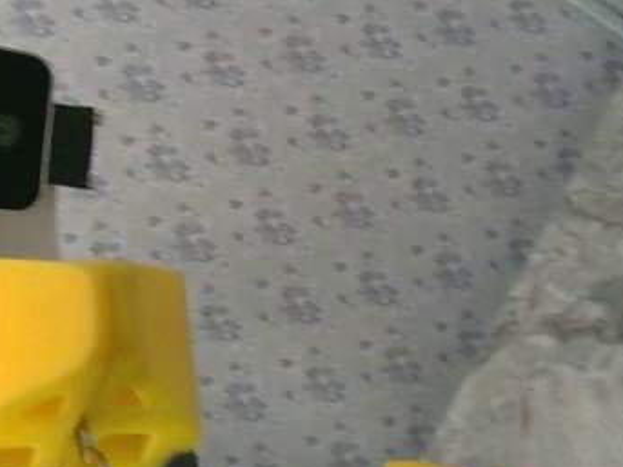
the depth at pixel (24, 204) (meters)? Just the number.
0.178

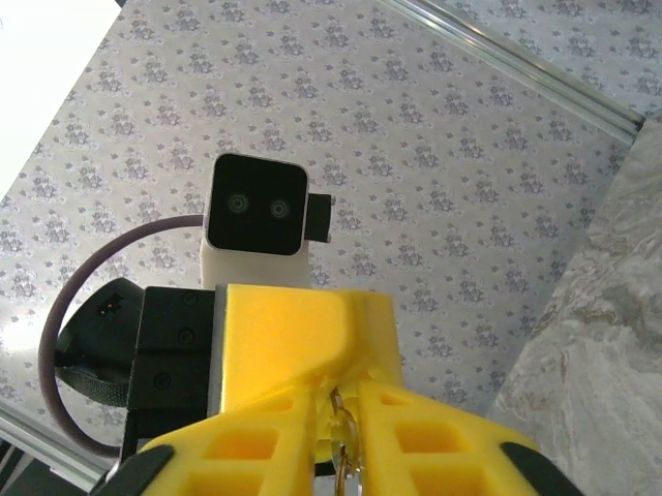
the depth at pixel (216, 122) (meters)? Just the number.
0.752

